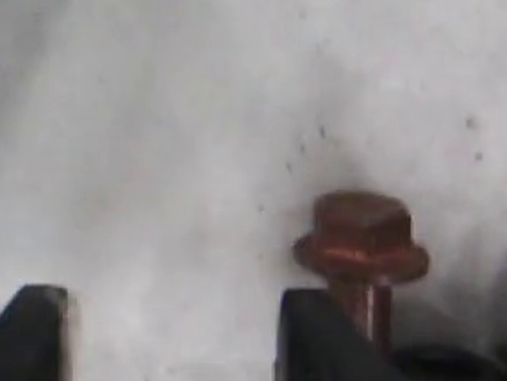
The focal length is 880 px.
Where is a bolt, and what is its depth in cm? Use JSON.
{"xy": [365, 240], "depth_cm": 13.3}
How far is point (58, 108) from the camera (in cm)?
14.5
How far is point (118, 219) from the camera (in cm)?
14.7
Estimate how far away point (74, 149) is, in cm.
14.5
